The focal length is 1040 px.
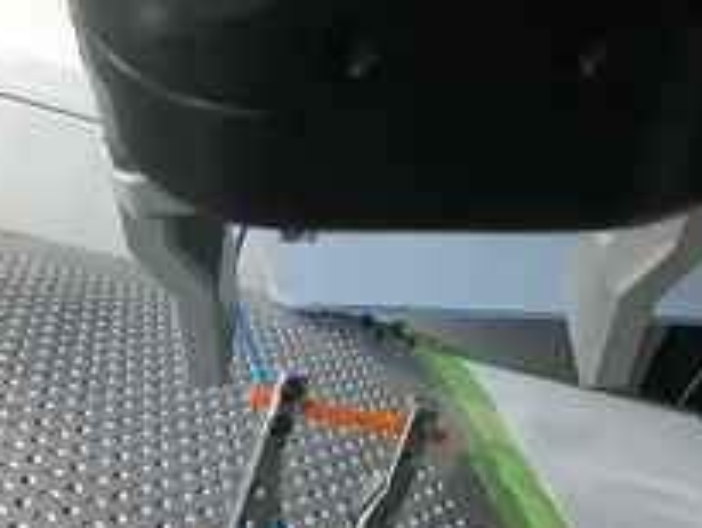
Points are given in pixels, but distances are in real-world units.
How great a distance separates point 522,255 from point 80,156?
1.907ft

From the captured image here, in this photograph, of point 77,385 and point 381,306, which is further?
point 381,306

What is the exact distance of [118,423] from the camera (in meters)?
0.536

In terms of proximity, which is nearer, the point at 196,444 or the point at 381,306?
the point at 196,444

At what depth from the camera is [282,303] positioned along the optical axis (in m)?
0.837

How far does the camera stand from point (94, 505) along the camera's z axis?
453mm

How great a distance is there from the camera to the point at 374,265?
899mm

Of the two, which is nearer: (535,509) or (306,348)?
(535,509)

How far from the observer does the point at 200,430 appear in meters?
0.556

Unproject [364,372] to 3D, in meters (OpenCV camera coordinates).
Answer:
(0.010, 0.077, 0.741)

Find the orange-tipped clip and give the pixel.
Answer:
(354, 416)

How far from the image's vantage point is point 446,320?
2.984ft

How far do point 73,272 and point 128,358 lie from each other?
147mm

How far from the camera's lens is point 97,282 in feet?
2.449

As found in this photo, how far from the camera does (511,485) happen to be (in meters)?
0.623

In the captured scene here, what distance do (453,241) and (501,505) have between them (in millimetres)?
397

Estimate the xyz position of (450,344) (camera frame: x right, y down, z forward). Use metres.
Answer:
(0.086, 0.070, 0.900)

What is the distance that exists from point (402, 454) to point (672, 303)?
2.543ft
